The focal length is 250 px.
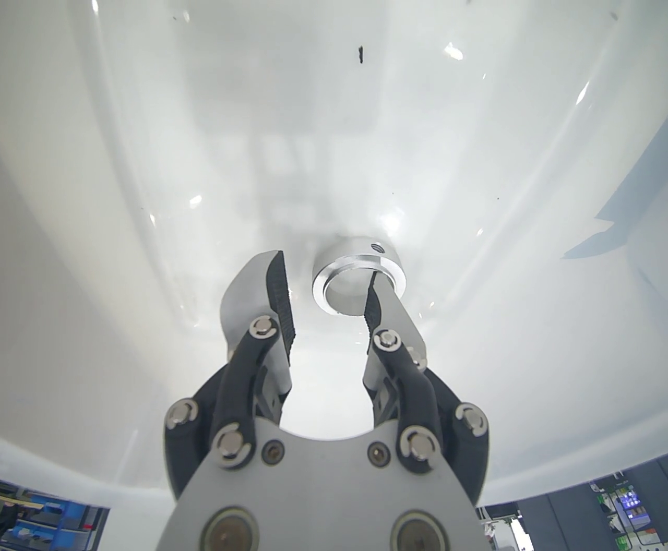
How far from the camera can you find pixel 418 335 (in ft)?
0.319

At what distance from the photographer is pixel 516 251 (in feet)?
0.441

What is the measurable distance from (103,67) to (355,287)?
134 mm

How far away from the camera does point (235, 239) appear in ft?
0.395

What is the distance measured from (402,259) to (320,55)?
0.095 metres

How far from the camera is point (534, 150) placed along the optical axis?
0.323ft

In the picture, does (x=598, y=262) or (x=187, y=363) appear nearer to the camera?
(x=598, y=262)

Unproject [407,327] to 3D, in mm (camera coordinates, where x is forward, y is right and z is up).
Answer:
(100, 33, -20)

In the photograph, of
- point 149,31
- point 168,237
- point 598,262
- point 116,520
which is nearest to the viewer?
point 149,31

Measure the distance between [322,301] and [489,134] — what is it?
0.343 ft

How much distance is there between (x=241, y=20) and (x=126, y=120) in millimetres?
54

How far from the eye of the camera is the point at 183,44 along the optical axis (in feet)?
0.237

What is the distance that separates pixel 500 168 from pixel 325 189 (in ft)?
0.249

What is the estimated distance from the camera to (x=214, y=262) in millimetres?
130

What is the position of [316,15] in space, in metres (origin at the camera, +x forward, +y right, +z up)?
(0.070, -0.003, 0.079)

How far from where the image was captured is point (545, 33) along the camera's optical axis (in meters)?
0.072

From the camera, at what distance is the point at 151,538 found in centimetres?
49.1

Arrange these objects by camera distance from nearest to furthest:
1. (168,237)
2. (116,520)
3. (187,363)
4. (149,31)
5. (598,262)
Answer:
(149,31) < (168,237) < (598,262) < (187,363) < (116,520)

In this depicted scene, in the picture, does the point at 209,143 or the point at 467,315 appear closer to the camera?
the point at 209,143

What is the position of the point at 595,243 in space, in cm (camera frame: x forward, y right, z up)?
(13.2, 15.4, 2.0)

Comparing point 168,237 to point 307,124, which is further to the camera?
point 168,237

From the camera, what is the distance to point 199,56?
2.94 inches

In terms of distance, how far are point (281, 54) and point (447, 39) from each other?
0.176 feet
